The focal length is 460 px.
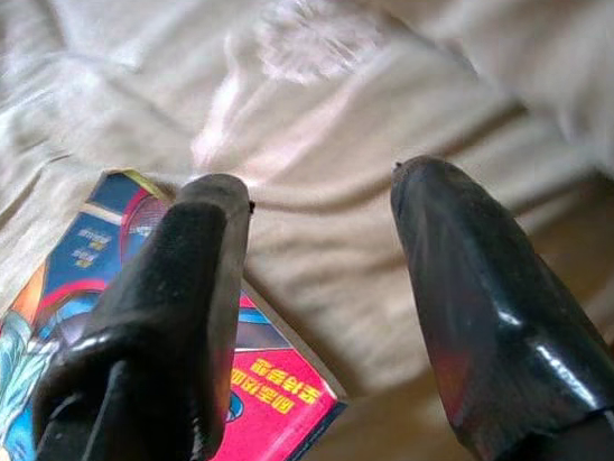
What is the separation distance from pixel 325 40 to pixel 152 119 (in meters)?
0.101

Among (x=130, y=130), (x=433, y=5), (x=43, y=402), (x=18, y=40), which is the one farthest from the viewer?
(x=18, y=40)

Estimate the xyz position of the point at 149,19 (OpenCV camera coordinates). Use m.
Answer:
(-0.091, -0.122, 0.260)

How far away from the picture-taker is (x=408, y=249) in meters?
0.095

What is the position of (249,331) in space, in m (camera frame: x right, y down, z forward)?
(-0.022, 0.039, 0.171)

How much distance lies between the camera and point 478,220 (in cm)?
6.7

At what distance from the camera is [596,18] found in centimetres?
11.5

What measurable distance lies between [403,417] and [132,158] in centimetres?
18.2

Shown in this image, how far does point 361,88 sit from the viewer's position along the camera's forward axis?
0.635ft

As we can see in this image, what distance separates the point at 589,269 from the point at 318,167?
11.5cm

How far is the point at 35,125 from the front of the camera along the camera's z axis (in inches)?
10.78

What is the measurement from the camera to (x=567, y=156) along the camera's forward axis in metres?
0.161

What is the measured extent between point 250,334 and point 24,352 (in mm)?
122

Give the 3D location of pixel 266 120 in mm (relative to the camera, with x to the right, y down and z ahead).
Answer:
(-19, -51, 210)

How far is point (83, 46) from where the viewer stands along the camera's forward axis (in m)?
0.282

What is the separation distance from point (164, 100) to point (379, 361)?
17.2 centimetres

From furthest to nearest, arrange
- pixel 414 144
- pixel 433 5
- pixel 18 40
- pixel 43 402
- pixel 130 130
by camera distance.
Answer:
pixel 18 40 → pixel 130 130 → pixel 414 144 → pixel 433 5 → pixel 43 402

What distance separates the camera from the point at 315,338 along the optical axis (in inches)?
7.03

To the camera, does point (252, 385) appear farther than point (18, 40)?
No

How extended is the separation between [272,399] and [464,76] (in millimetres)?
143

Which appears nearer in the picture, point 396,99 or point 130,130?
point 396,99

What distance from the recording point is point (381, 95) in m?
0.189
